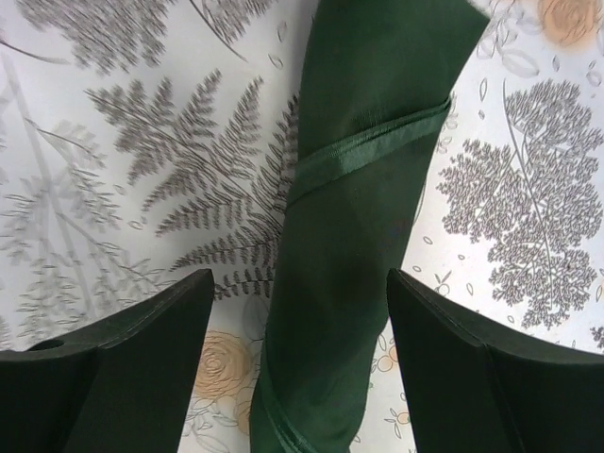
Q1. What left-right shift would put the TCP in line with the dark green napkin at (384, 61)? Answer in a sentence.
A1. The left/right displacement of the dark green napkin at (384, 61) relative to the tool tip is 1.2 inches to the right.

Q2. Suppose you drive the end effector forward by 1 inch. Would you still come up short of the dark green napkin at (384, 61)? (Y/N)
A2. Y

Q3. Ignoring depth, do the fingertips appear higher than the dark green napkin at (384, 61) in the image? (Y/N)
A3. N.

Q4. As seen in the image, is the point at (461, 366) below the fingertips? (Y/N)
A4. Y.

